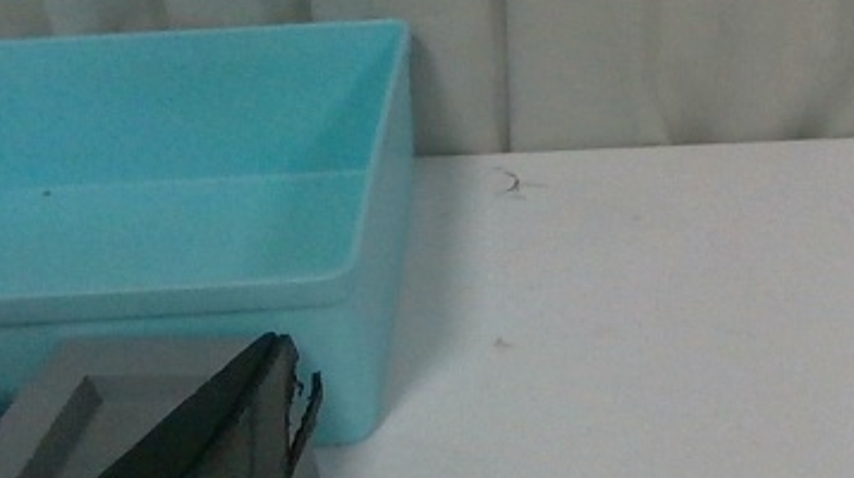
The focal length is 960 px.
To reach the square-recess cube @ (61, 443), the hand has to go left.
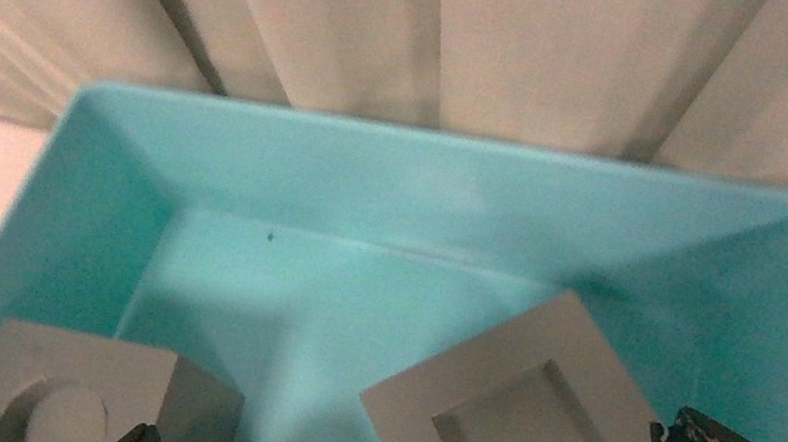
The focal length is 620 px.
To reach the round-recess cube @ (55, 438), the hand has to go left.
